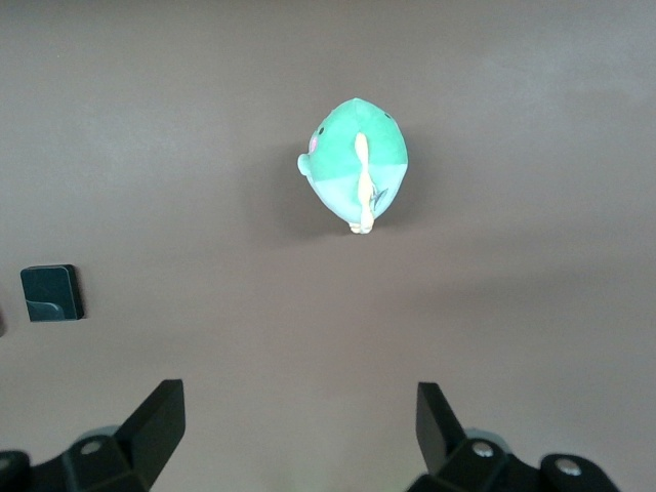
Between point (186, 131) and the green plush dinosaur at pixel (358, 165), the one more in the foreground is the green plush dinosaur at pixel (358, 165).
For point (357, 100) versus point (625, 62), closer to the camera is point (357, 100).
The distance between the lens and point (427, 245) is 58.4 cm.
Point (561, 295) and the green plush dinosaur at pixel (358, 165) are 41.5 cm apart.
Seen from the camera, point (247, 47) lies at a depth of 53.4 cm.
